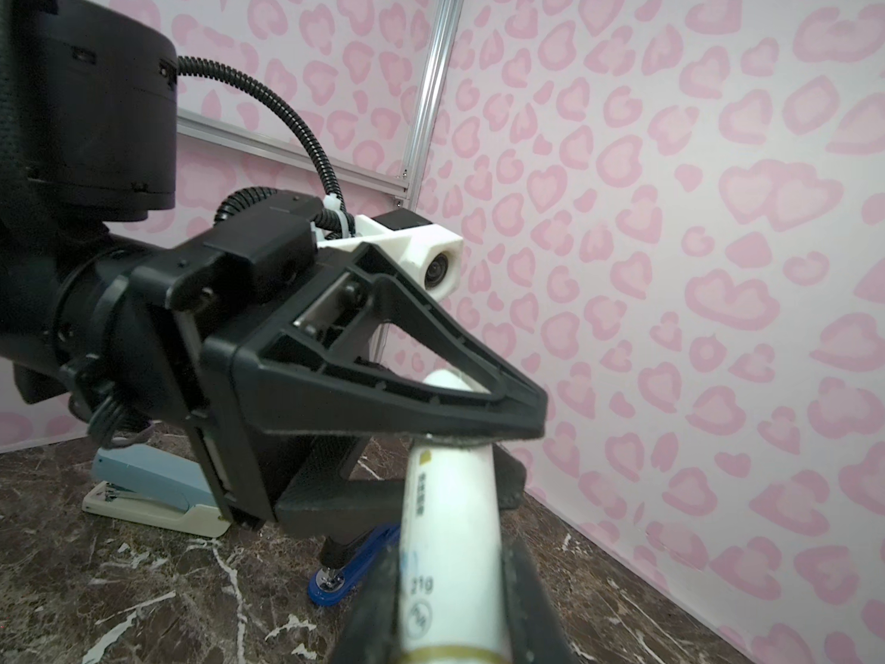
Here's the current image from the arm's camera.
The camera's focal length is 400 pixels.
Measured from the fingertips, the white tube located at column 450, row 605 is 1.8 cm away.
